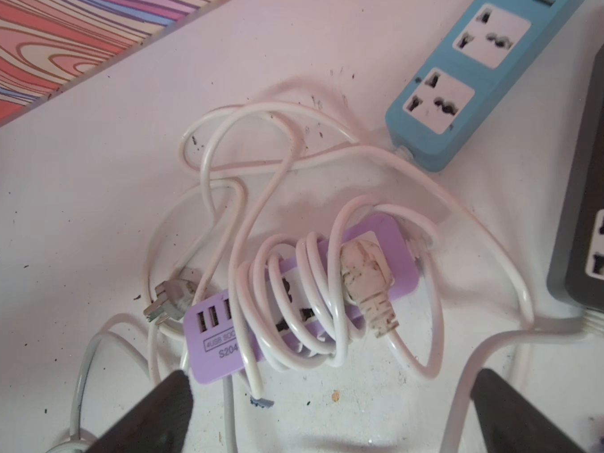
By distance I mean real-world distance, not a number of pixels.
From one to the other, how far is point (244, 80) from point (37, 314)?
1.208ft

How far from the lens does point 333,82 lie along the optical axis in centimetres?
26.9

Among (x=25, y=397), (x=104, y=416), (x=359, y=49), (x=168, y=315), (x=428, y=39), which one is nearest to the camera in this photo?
(x=428, y=39)

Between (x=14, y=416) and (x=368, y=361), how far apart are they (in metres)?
0.434

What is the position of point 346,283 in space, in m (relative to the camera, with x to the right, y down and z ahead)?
(0.025, 0.029, 0.162)

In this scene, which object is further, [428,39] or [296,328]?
[428,39]

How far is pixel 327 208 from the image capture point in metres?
0.251

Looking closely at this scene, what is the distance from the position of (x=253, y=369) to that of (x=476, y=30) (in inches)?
10.27

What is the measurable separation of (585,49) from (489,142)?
84 mm

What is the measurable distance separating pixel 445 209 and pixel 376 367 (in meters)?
0.118

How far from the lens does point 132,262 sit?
34.7 centimetres

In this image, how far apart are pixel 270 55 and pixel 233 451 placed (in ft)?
1.114

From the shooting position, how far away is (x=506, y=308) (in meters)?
0.185

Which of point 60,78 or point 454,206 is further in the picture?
point 60,78

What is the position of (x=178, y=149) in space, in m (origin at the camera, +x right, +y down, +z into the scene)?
(-0.133, -0.079, 0.341)

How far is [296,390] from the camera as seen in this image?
0.791ft

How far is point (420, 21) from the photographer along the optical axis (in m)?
0.241

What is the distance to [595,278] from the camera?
0.481ft

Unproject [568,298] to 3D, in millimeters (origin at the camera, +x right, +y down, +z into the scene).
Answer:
(151, 38, 157)

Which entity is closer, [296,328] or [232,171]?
[296,328]

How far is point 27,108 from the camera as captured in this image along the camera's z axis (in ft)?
1.801

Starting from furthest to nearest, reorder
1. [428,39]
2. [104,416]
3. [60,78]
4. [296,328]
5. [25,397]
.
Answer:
[60,78]
[25,397]
[104,416]
[428,39]
[296,328]

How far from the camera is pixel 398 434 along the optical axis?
0.203 meters
